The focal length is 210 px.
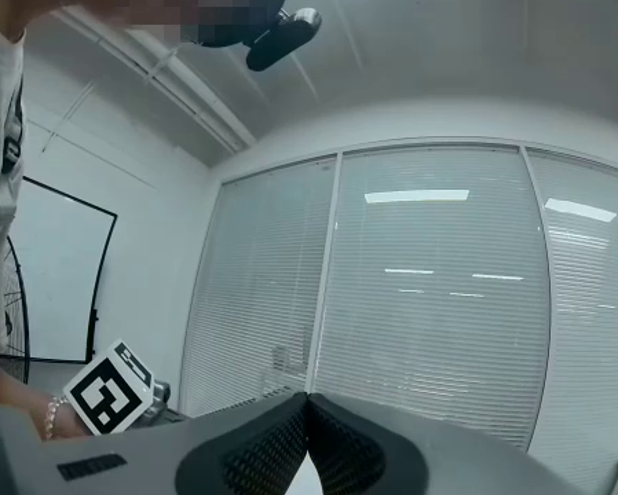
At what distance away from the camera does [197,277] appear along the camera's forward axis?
1.68 meters

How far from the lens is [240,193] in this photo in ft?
5.93

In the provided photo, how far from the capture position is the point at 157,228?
1.65 m

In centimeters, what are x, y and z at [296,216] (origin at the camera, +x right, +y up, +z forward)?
(-8.3, 21.1, 142.2)

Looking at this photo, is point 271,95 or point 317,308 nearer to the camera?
point 317,308

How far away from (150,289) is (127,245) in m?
0.42

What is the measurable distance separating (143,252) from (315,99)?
2.02 metres

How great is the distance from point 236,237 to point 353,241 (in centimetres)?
94.3

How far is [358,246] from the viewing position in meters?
1.14

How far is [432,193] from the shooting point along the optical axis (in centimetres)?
107.7

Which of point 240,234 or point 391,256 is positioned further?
point 240,234

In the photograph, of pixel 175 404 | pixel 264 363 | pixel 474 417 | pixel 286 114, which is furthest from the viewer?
pixel 286 114

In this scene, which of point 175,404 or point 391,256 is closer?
point 391,256

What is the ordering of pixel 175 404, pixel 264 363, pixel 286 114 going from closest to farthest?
pixel 264 363 < pixel 175 404 < pixel 286 114

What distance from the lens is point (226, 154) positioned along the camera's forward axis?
218.0cm

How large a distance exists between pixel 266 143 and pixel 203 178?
805 mm

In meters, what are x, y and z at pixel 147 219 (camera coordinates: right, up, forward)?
(-1.402, 0.298, 1.577)

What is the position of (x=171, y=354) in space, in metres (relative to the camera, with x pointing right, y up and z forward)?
(-1.236, -0.903, 1.476)

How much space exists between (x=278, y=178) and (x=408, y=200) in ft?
3.25

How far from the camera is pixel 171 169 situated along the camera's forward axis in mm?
1812

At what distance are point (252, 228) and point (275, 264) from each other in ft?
1.30

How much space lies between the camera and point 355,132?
1.48m

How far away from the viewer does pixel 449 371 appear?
708 millimetres
